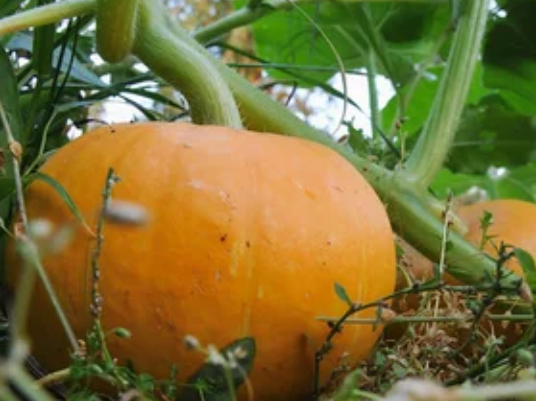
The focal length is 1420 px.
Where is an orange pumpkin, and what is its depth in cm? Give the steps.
Position in the image: (212, 250)
Edges: (12, 246), (392, 277)
Apparent span = √((392 − 12)² + (277 − 246)²) = 381 px
True span ≈ 23.4 cm
Distance from the camera = focal length × true span / apparent span = 1420 × 23.4 / 381 = 87.2 cm
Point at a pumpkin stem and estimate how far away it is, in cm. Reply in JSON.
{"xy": [458, 66], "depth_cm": 107.8}
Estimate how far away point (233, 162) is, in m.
0.874
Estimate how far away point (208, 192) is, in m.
0.860
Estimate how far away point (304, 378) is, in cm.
90.1
